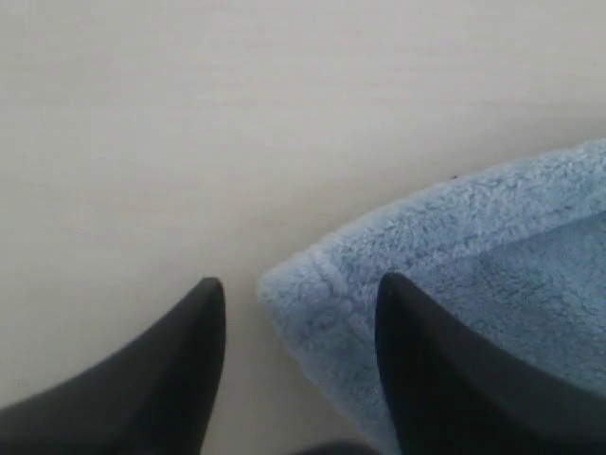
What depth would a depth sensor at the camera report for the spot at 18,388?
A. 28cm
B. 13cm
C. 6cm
B
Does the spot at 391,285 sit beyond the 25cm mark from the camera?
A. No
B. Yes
A
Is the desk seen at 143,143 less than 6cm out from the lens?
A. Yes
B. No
B
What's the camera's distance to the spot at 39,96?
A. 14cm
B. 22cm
A
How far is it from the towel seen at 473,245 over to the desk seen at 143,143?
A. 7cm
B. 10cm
B
